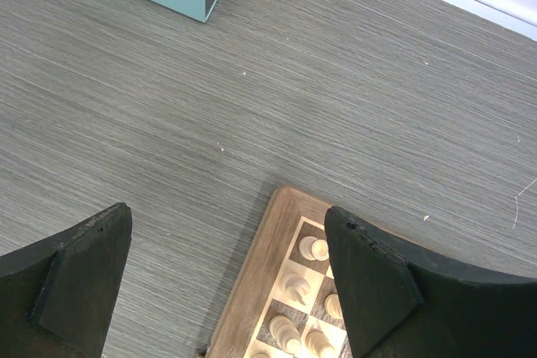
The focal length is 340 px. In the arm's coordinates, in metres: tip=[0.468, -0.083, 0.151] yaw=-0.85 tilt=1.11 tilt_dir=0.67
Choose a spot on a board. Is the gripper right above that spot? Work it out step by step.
Board: pixel (294, 217)
Going straight down, the gripper lands at: (214, 230)
Error right in the image ≈ 0.059 m
Error up in the image ≈ 0.008 m
Image right, in the arm's axes = (cos(yaw), sin(yaw)) = (cos(-0.85), sin(-0.85)) = (0.660, -0.751)
Image up, in the arm's axes = (-sin(yaw), cos(yaw)) = (0.751, 0.660)
Move = error right · image right + error up · image up = 0.059 · (0.660, -0.751) + 0.008 · (0.751, 0.660) = (0.045, -0.039) m
Target = tip + move = (0.468, -0.083) + (0.045, -0.039) = (0.513, -0.122) m
Length of the move = √(0.045² + (-0.039)²) = 0.060 m
Lined up (within 0.02 m)? 0.060 ≥ 0.02, so no
